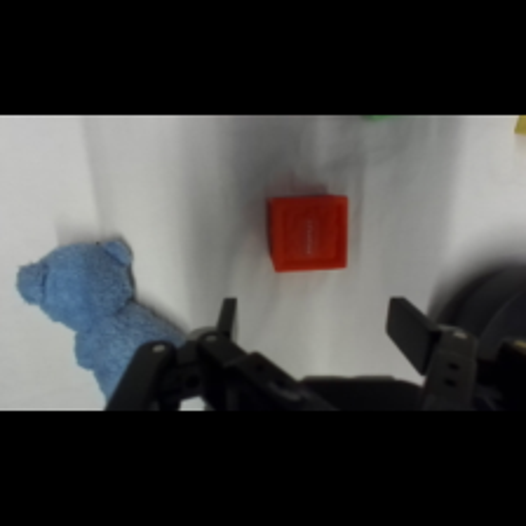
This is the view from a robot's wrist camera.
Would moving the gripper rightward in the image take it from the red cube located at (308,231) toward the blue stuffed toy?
No

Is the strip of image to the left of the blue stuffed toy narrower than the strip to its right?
Yes

